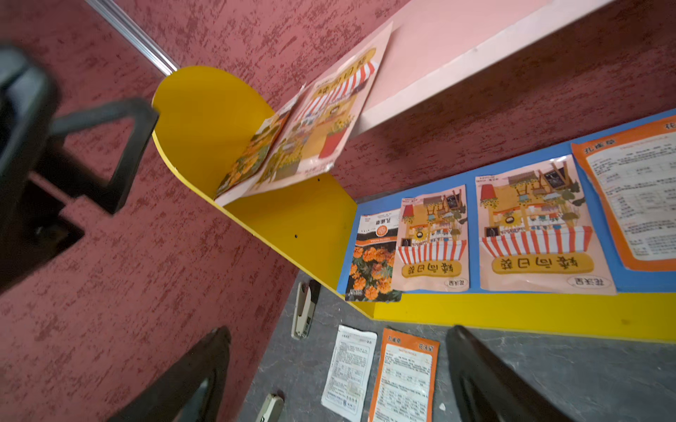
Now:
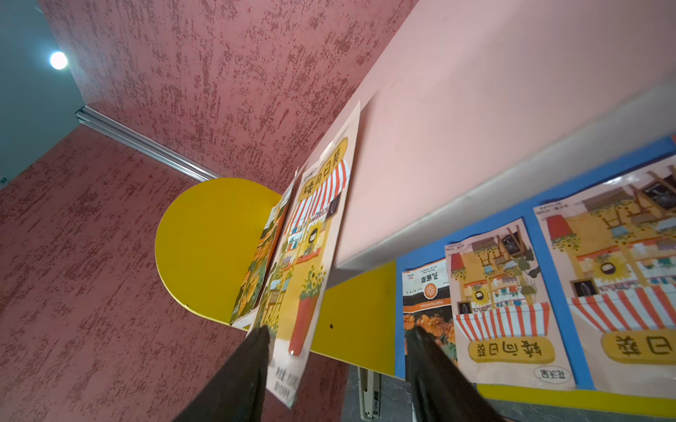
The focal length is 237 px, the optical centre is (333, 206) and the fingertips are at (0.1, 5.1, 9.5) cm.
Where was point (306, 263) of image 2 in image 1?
[329, 122]
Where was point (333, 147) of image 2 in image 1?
[356, 58]
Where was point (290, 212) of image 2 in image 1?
[298, 110]
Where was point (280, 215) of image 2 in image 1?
[280, 118]
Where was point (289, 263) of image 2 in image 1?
[305, 131]
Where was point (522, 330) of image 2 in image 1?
[444, 256]
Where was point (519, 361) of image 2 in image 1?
[437, 276]
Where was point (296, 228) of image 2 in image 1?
[310, 114]
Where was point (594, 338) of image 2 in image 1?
[488, 261]
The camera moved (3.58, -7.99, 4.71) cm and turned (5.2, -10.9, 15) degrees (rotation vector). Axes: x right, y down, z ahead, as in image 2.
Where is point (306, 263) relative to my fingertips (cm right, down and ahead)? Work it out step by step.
In image 1: (329, 122)
Lens distortion: small, but non-square pixels can throw off triangulation
Depth by eye ≈ 14.6 cm
Right of the camera ≈ -1.6 cm
Down from the camera ≈ 3.3 cm
From the fingertips = (right, down, depth) - fingertips = (-1.6, 3.3, 14.6) - (0.1, 5.1, 9.5) = (-1.7, -1.8, 5.1) cm
Between the fingers? no
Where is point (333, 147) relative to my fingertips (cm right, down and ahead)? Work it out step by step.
In image 1: (356, 58)
Lens distortion: small, but non-square pixels can throw off triangulation
Depth by eye ≈ 20.7 cm
Right of the camera ≈ 0.0 cm
Down from the camera ≈ -4.8 cm
From the fingertips = (right, down, depth) - fingertips = (0.0, -4.8, 20.7) - (0.1, 5.1, 9.5) = (-0.1, -9.9, 11.2) cm
Between the fingers? no
